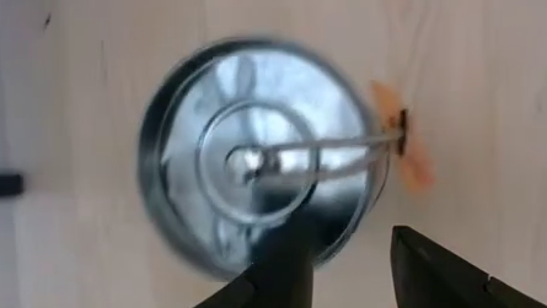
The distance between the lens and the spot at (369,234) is 7.7 in.
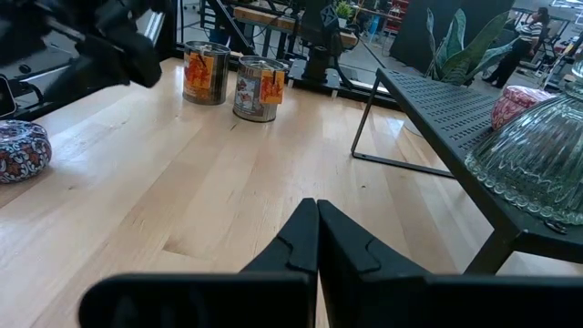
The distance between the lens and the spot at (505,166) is 7.1 in.
